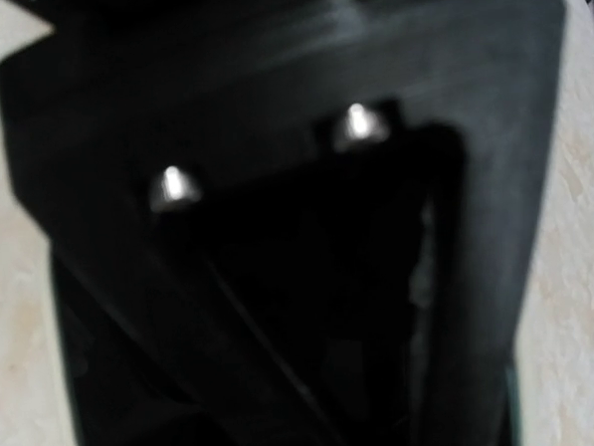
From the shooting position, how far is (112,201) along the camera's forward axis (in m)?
0.054

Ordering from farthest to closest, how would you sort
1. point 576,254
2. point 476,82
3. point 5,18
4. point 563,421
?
point 576,254
point 563,421
point 5,18
point 476,82

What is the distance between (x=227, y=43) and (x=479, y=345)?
44mm

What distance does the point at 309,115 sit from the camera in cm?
5.0

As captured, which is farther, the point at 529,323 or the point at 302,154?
the point at 529,323

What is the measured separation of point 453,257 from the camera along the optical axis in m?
0.056

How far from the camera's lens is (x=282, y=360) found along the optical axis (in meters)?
0.066

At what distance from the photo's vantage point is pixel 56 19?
5.2cm

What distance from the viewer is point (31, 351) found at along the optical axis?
0.174 meters

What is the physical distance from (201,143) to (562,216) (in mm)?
390

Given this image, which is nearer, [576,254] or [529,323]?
[529,323]

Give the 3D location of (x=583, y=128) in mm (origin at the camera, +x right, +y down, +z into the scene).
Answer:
(273, -90, 444)

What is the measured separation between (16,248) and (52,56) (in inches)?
6.22

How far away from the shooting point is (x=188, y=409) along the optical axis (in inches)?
2.92

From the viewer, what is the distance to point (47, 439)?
0.167m

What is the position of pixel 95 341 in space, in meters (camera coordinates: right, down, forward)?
(-0.031, 0.019, 0.075)

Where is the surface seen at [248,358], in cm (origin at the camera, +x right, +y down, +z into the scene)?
(-0.6, 1.7, 6.1)

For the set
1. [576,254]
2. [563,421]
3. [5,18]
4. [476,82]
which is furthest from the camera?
[576,254]

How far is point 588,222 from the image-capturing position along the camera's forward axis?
0.393 metres

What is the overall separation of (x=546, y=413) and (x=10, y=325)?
308 mm

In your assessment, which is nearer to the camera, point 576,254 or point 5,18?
point 5,18

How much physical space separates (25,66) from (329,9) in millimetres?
35

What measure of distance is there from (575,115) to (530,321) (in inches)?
9.37
